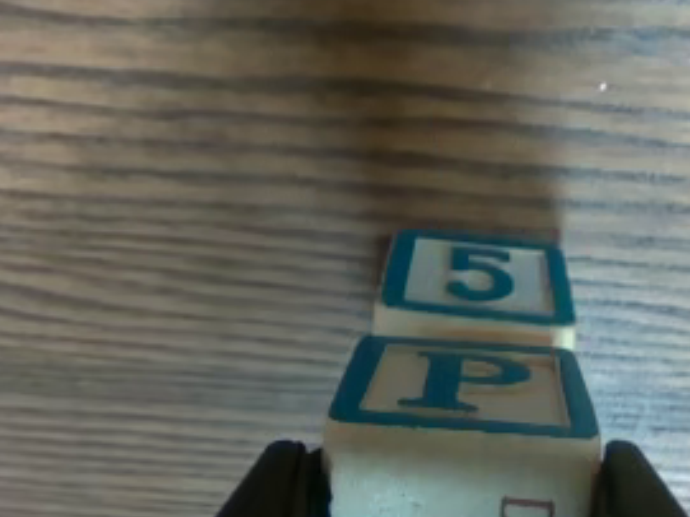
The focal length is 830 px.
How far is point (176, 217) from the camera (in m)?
0.150
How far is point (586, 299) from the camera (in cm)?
15.1
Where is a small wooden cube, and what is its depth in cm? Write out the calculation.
Location: (474, 289)
Edges: (383, 281), (568, 294)
Apparent size = √((568 − 383)² + (294 − 281)²) = 185 px
Actual size ≈ 2.9 cm
Distance = focal length × actual size ÷ apparent size = 830 × 2.9 ÷ 185 = 13.0 cm
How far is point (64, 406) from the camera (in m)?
0.167
